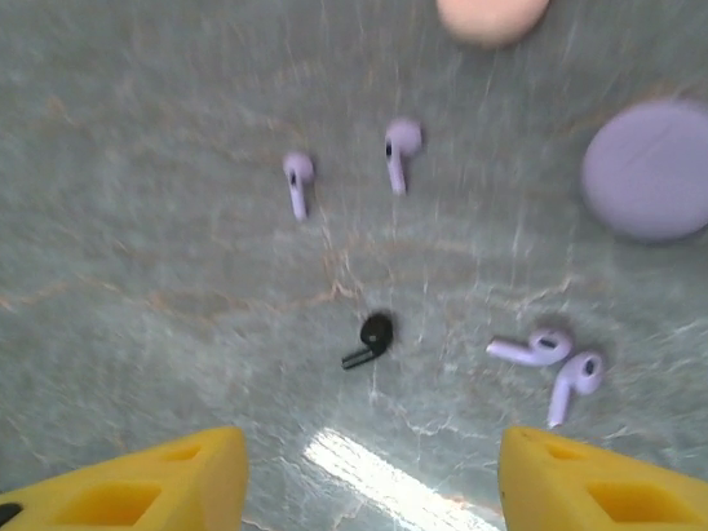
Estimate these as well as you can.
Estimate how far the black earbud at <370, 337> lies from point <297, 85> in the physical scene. I'd say 13.9 cm.
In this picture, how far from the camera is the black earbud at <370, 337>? Maybe 22.7 cm.
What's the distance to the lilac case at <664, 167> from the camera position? Somewhere near 16.7 cm.
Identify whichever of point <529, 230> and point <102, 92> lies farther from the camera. point <102, 92>
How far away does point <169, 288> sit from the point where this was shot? Close to 30.0 cm.
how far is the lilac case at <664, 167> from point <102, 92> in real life Around 34.0 cm.
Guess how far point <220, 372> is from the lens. The camera is 27.7 cm from point <220, 372>.
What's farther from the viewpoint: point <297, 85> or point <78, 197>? Point <78, 197>.
